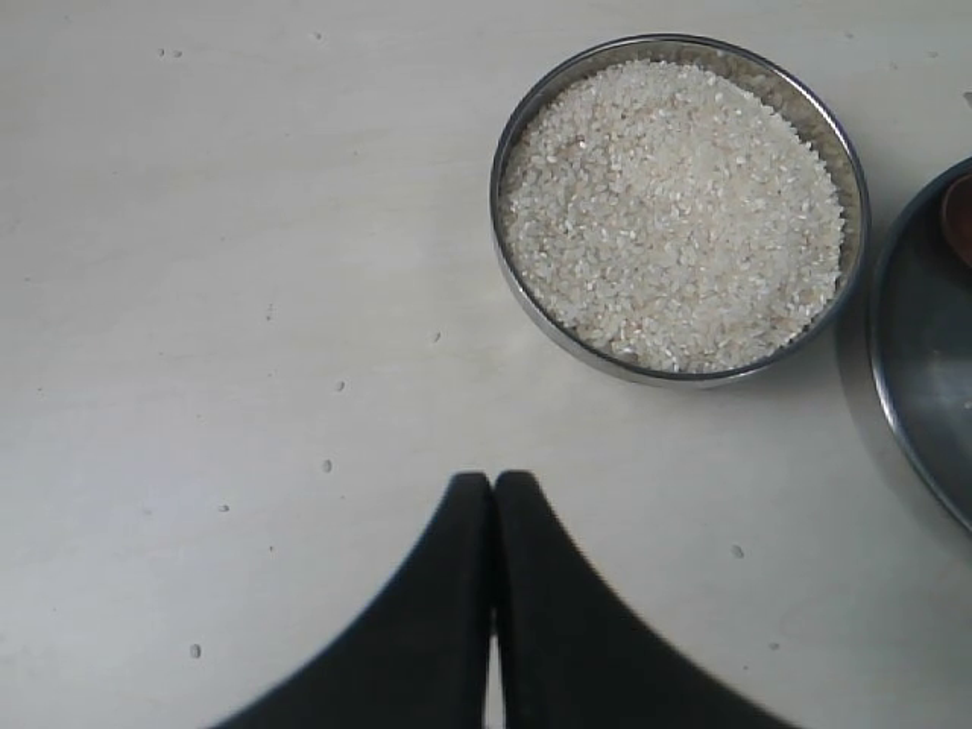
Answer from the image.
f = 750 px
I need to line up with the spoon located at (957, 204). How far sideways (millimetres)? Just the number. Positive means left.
-206
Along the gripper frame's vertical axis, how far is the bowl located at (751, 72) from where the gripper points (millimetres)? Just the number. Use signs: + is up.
63
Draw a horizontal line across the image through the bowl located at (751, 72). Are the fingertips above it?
no
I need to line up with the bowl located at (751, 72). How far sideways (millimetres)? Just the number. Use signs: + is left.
-103
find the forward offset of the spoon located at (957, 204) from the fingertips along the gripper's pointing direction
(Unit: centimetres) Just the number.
23
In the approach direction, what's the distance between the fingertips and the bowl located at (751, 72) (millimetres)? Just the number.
211
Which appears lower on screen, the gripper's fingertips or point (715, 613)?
point (715, 613)
